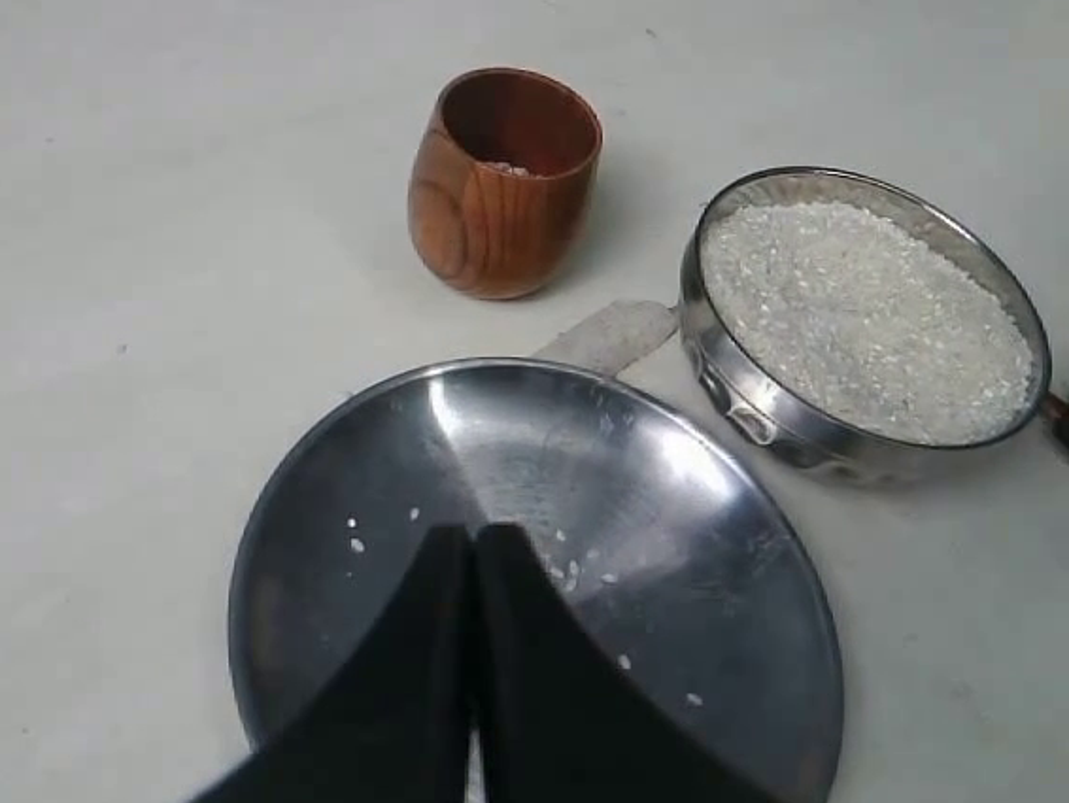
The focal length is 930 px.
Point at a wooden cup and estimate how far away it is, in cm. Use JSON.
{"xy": [492, 229], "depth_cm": 35.6}
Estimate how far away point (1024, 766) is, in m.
0.318
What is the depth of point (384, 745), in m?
0.069
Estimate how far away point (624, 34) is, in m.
0.551
